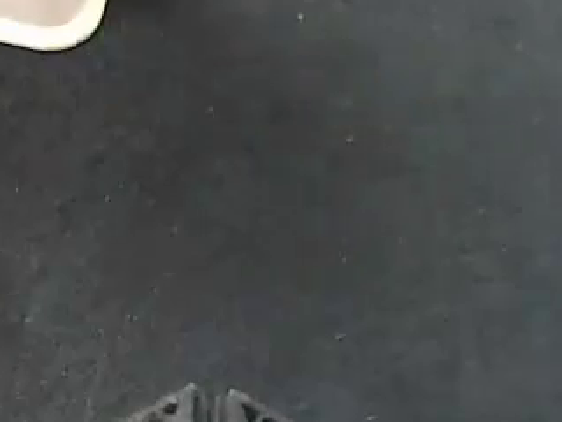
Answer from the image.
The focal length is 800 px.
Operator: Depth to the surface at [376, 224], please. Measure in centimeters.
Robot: ~24.7 cm
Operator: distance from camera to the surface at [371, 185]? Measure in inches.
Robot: ~9.9 in
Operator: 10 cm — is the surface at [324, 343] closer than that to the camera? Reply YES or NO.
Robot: NO
